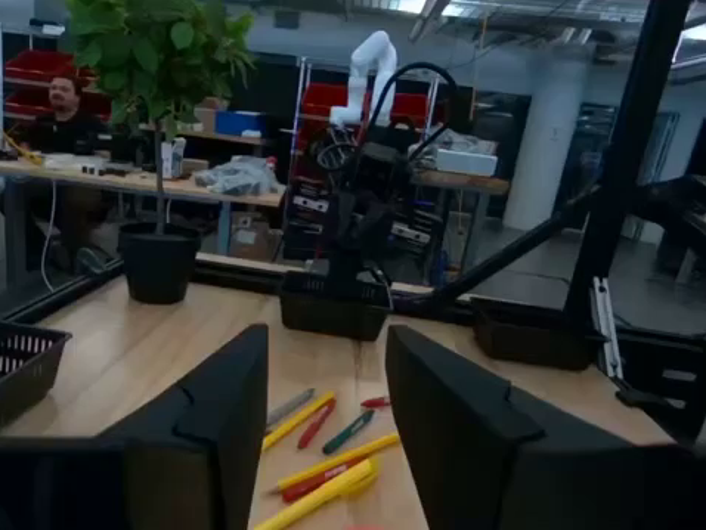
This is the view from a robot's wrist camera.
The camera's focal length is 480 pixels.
- What lateral direction should the gripper take to retreat from the green pen at <350, 431>?
= left
- In this image, which way should the gripper move vertically to get closer to the green pen at <350, 431>? Answer up or down.
= down
- Does the distance from the fingertips to the yellow pencil at <294, 421>, in a straight line, come to more than 60 cm?
= No
